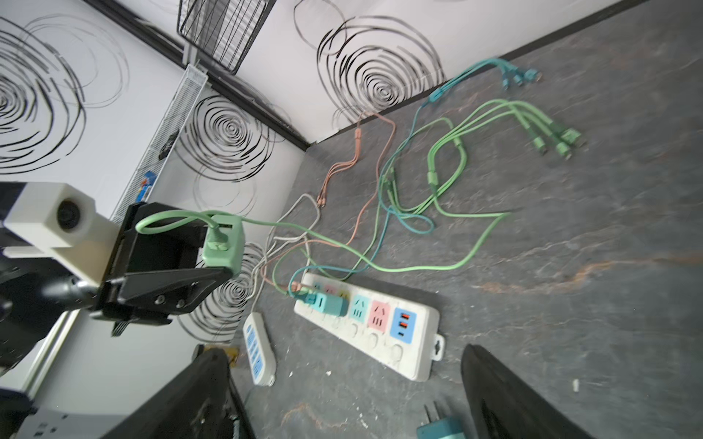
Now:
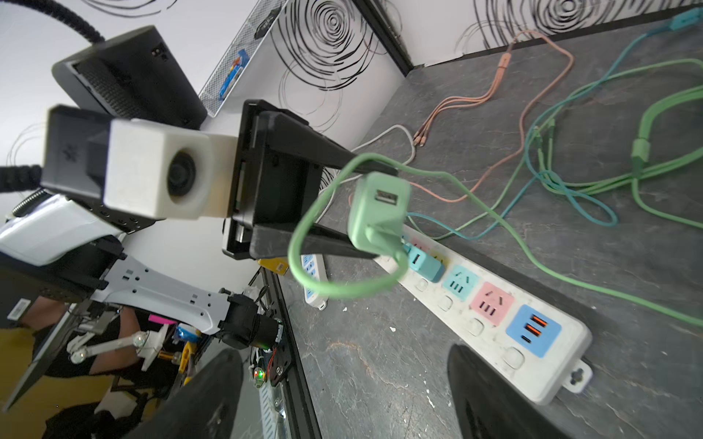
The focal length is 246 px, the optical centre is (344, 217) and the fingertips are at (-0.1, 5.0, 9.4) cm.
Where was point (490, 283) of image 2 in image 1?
[375, 301]
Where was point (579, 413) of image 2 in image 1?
[445, 375]
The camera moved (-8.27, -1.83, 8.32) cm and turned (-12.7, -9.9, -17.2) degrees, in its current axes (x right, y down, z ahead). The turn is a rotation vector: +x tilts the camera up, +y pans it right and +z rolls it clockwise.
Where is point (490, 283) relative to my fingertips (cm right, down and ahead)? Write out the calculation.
Match in image 1: (375, 301)
Lens distortion: small
With the camera's turn undone = (375, 301) rotated by (12.7, 9.9, 17.2) degrees = (398, 257)
Disparity in x = 398 - 490 = -92 px
Pixels from centre = 398 - 344 = 54 px
Depth = (focal length × move right - pixels from centre × move ahead) / disparity = (246 × (-8.27) - 54 × 8.32) / (-92) = (-2034.42 - 449.28) / (-92) = -2483.7 / (-92) = 27.0 cm
Right of the camera ≈ 16.1 cm
Down from the camera ≈ 6.8 cm
Offset = (right, down, depth) - fingertips = (16.1, 6.8, 27.0) - (-0.1, 5.0, 9.4) = (16.2, 1.8, 17.6) cm
If I closed now, would that point be between the fingertips? no
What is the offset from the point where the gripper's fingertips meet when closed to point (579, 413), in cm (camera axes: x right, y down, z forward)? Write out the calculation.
Match in image 1: (445, 375)
Lens distortion: small
With the camera's turn undone = (445, 375) rotated by (12.7, 9.9, 17.2) degrees = (440, 341)
Disparity in x = 440 - 579 = -139 px
Pixels from centre = 440 - 344 = 96 px
Depth = (focal length × move right - pixels from centre × move ahead) / disparity = (246 × (-8.27) - 96 × 8.32) / (-139) = (-2034.42 - 798.72) / (-139) = -2833.14 / (-139) = 20.4 cm
Right of the camera ≈ 19.6 cm
Down from the camera ≈ 15.3 cm
Offset = (right, down, depth) - fingertips = (19.6, 15.3, 20.4) - (-0.1, 5.0, 9.4) = (19.7, 10.3, 11.0) cm
If I closed now, would that point be between the fingertips? no
